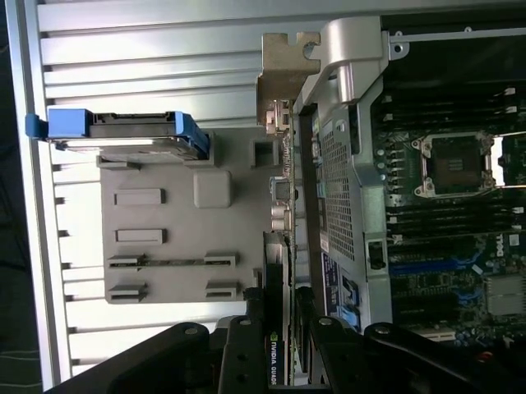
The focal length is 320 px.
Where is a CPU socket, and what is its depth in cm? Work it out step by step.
Position in the image: (455, 162)
Endpoints: (421, 166), (491, 163)
Apparent size = √((491 − 421)² + (166 − 163)²) = 70 px
True size ≈ 8.2 cm
Depth = focal length × true size / apparent size = 320 × 8.2 / 70 = 37.5 cm
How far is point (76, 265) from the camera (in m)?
0.394
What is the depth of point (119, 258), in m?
0.363
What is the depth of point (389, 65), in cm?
23.3
